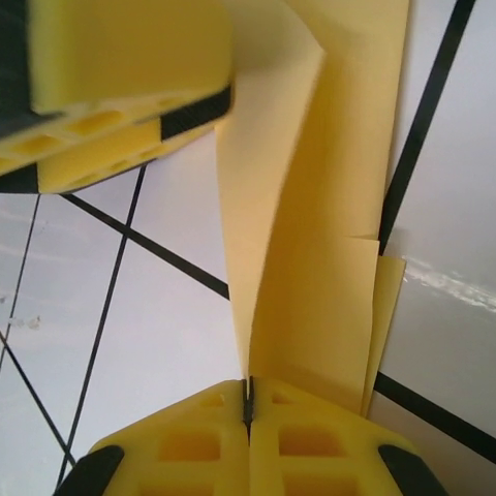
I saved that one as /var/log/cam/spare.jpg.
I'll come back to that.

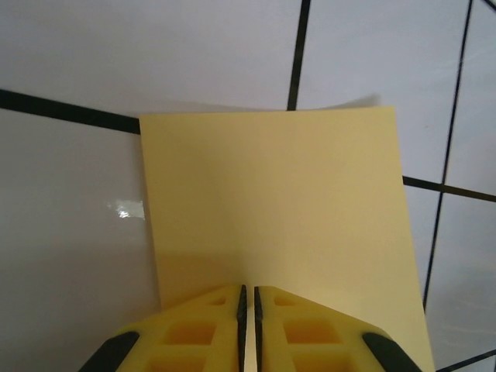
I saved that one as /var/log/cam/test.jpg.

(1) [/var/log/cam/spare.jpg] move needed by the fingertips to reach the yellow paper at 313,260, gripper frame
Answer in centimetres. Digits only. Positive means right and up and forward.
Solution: 1.5, 2.8, 1.7
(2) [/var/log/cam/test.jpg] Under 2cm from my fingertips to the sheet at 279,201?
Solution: Nope
